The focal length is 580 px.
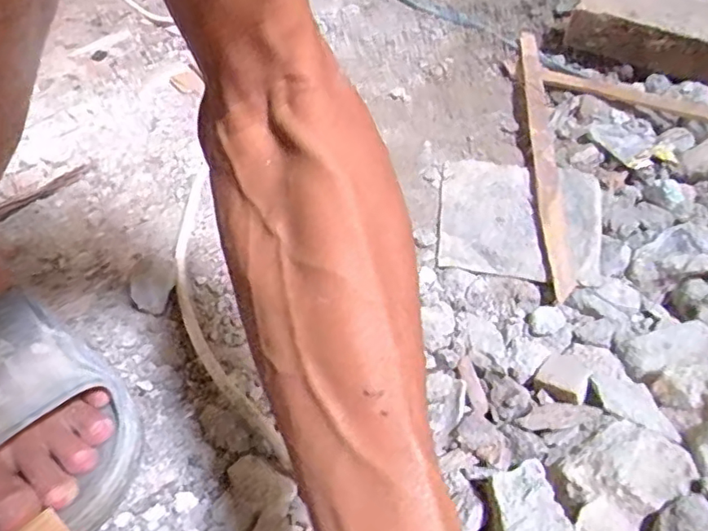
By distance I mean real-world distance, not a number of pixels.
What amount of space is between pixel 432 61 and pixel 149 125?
0.369 m

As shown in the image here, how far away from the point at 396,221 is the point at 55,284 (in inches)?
15.20

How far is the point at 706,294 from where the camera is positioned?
0.487 m

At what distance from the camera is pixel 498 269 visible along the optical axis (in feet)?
1.644

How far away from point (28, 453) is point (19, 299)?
10.8cm

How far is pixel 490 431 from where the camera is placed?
38.7cm

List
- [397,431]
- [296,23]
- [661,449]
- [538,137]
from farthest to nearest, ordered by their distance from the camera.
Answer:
[538,137]
[661,449]
[296,23]
[397,431]

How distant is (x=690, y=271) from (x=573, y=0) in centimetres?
47.5

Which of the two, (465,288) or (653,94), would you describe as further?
(653,94)

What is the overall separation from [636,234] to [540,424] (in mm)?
258

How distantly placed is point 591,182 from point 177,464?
1.538 feet

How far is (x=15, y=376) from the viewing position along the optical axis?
352 mm

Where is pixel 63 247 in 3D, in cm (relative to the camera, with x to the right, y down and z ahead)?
(-26.9, -1.7, 53.9)

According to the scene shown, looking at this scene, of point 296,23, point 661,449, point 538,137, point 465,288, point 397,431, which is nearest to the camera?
point 397,431

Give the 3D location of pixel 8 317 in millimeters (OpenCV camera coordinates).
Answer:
(-227, 34, 381)

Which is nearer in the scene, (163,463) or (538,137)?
(163,463)

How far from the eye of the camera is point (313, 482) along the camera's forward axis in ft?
0.697

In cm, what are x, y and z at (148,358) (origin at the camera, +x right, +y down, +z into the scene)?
(-15.3, 7.0, 43.4)

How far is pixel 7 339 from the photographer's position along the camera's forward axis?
0.369m

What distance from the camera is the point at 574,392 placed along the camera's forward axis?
408 millimetres

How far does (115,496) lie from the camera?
0.335 metres

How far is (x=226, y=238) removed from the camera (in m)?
0.263

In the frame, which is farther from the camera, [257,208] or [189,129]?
[189,129]
